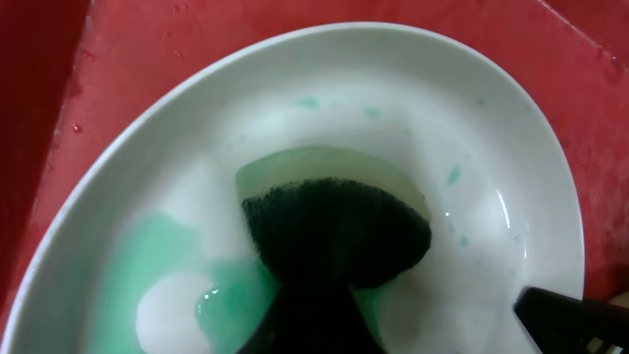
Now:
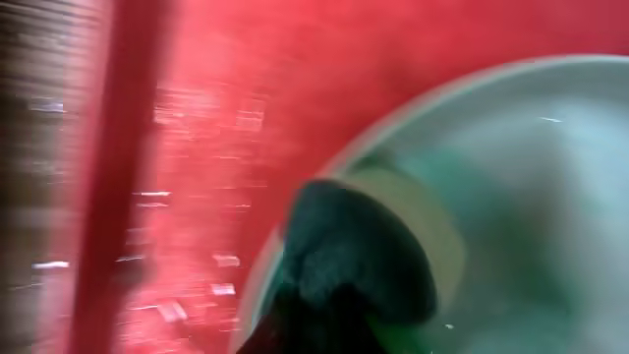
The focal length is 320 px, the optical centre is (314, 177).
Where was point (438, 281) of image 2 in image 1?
out of view
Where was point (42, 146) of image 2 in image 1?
out of view
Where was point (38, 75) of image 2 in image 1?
out of view
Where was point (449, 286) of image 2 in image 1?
out of view
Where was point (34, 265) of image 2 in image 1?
out of view
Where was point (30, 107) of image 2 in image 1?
out of view
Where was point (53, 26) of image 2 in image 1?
out of view
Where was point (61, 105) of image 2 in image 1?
out of view
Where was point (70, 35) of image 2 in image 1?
out of view
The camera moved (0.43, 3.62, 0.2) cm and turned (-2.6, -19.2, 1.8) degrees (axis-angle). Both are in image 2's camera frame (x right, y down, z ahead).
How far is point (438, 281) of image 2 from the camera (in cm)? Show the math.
Match in image 1: out of view, so can't triangulate
Estimated depth ≈ 10.4 cm
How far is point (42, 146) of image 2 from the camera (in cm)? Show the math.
Match in image 1: out of view, so can't triangulate
Estimated depth ≈ 9.9 cm
